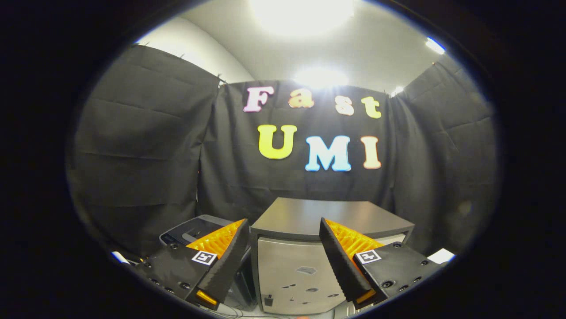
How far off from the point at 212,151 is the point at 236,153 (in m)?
0.21

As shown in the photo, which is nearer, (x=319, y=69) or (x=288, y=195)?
(x=288, y=195)

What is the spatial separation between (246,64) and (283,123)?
96.83 inches

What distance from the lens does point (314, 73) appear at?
2.49 metres

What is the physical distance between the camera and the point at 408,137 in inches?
33.58

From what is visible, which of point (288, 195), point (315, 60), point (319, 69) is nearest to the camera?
point (288, 195)

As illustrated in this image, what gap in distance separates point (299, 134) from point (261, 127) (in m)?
0.33

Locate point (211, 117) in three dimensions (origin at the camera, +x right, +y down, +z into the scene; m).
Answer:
(-0.679, -0.492, 1.111)

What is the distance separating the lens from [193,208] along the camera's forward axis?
3.015ft

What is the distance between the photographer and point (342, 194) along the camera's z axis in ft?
3.44

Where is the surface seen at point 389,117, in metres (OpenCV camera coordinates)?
(1.015, -0.546, 1.091)

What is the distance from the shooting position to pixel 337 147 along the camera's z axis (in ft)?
3.61

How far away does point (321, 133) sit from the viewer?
3.710 feet

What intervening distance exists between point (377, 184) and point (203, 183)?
140.3 cm

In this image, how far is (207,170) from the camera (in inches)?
40.89

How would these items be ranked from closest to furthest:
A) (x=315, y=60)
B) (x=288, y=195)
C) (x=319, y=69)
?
(x=288, y=195)
(x=315, y=60)
(x=319, y=69)

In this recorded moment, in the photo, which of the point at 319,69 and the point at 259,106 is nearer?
the point at 259,106

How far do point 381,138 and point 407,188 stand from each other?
546 millimetres

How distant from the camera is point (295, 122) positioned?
3.882 feet

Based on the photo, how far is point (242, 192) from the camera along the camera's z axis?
108.9 centimetres

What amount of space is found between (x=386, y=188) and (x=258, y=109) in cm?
135.6

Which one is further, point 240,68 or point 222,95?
point 240,68

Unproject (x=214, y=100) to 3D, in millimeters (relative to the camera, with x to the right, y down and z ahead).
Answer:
(-701, -717, 1146)
